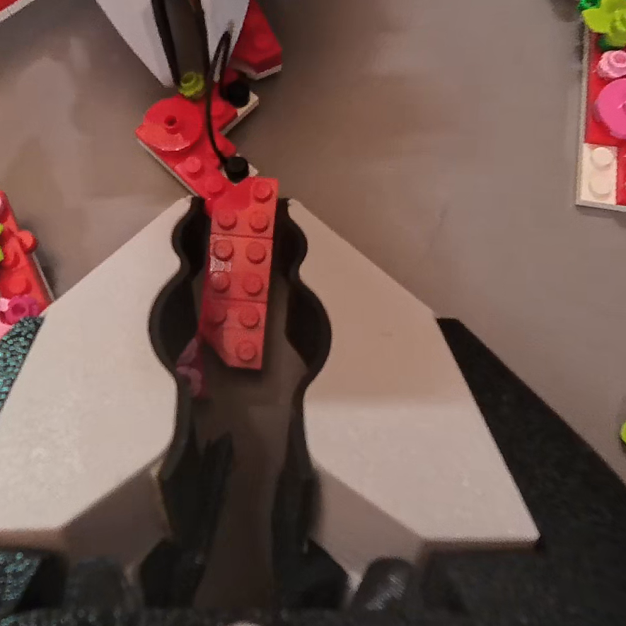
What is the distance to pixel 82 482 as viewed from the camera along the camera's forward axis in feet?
0.221

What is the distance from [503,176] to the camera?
15.7cm

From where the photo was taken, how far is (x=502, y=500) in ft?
0.239

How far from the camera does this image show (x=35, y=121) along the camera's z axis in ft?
0.513

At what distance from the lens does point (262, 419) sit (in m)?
0.143

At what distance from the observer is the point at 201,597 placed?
135mm

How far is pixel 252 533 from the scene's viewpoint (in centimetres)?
13.8

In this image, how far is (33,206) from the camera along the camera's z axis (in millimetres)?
151

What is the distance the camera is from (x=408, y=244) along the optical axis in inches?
6.01
